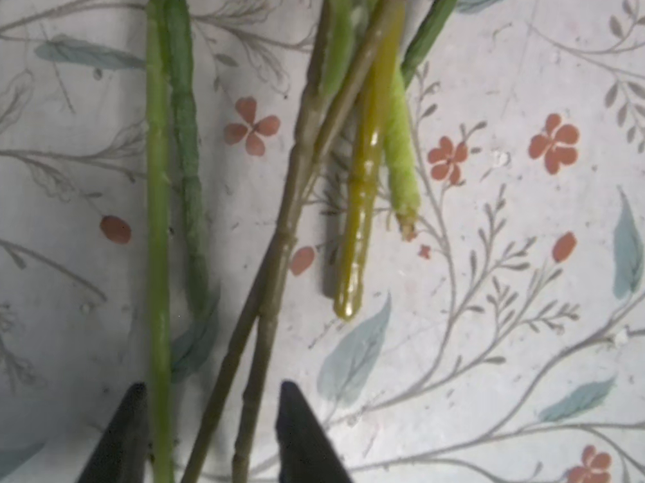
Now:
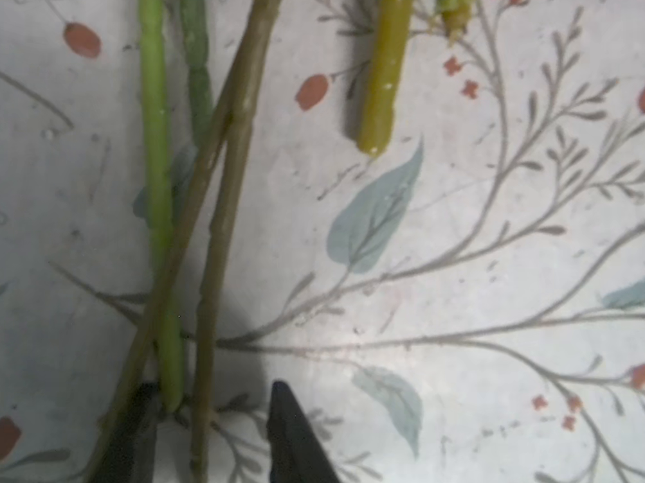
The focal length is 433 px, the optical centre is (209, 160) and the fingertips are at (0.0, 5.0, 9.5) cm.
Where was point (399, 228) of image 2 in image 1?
[375, 367]
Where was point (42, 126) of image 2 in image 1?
[80, 301]
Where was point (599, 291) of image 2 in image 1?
[535, 408]
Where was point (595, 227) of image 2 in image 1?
[528, 355]
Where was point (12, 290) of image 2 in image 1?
[49, 445]
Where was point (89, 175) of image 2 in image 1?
[119, 340]
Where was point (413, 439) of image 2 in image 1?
out of view
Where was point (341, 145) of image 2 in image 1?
[325, 303]
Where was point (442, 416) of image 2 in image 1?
out of view
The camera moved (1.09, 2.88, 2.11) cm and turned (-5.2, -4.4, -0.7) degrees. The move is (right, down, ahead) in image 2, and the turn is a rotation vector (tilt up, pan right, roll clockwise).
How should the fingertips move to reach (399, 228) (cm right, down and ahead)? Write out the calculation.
Same point in image 1: (375, 367)
Lens distortion: small, but non-square pixels can throw off triangulation
Estimated depth ≈ 9.9 cm
Right of the camera = (x - centre x) * depth / focal length = (399 - 209) * 9.9 / 433 = 4.3 cm
Down from the camera = (y - centre y) * depth / focal length = (228 - 160) * 9.9 / 433 = 1.6 cm
Offset = (right, down, depth) - fingertips = (4.3, 1.6, 9.9) - (0.0, 5.0, 9.5) = (4.3, -3.4, 0.4) cm
Would the fingertips close on that exact spot? no
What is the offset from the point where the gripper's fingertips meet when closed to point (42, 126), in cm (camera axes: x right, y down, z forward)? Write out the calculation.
Same point in image 1: (80, 301)
Lens distortion: small, but non-square pixels can throw off triangulation
Estimated depth ≈ 8.9 cm
Right of the camera = (x - centre x) * depth / focal length = (42 - 209) * 8.9 / 433 = -3.4 cm
Down from the camera = (y - centre y) * depth / focal length = (126 - 160) * 8.9 / 433 = -0.7 cm
Offset = (right, down, depth) - fingertips = (-3.4, -0.7, 8.9) - (0.0, 5.0, 9.5) = (-3.4, -5.7, -0.6) cm
Would the fingertips close on that exact spot? no
